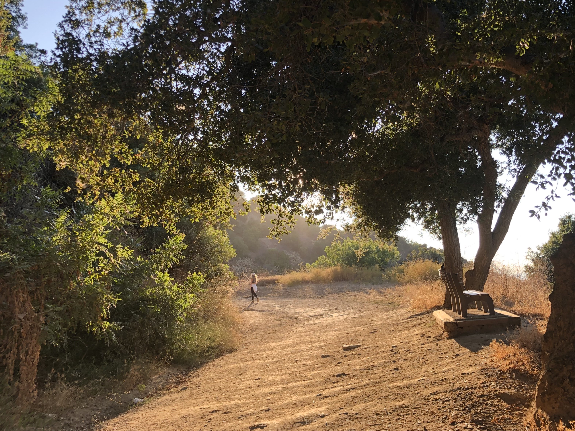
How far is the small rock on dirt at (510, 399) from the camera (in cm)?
487.1
